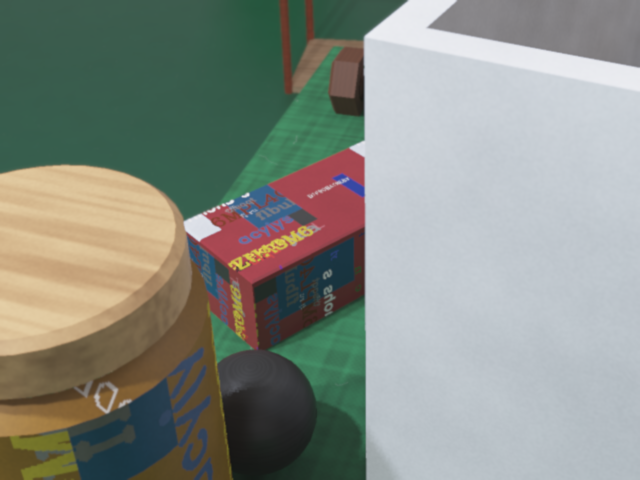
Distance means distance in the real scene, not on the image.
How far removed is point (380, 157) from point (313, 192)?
0.636ft

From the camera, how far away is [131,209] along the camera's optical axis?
0.664 ft

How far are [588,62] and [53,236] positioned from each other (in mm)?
112

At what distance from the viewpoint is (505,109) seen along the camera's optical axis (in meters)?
0.162

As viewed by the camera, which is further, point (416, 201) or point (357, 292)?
point (357, 292)

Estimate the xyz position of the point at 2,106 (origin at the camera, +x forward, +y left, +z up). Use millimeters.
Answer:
(1831, 626, 263)

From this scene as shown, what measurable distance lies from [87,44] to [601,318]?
79.48 inches

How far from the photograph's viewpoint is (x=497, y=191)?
6.76 inches

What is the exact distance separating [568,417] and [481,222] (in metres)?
0.048

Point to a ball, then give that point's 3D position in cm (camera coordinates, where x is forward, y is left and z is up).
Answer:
[265,411], at (27.9, 1.6, -5.2)

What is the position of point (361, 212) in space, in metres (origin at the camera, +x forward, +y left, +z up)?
(0.362, -0.016, 0.011)

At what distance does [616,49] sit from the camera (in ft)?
1.101

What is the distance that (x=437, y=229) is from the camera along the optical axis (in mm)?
184

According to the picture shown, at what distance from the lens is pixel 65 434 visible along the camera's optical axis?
179 millimetres

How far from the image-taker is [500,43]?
164 millimetres

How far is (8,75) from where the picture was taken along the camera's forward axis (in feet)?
6.378

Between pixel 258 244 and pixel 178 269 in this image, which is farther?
pixel 258 244

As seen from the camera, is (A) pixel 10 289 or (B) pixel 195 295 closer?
(A) pixel 10 289
